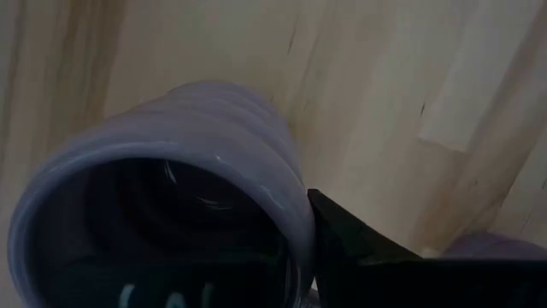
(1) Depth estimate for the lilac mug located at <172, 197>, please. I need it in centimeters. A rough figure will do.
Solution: approx. 14 cm
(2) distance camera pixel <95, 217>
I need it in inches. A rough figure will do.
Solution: approx. 4 in
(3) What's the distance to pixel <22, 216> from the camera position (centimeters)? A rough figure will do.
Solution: approx. 7 cm
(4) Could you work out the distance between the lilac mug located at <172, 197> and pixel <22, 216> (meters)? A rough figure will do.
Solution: approx. 0.08 m
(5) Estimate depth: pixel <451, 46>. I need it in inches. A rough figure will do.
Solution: approx. 7 in
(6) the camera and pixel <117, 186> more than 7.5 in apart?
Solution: no
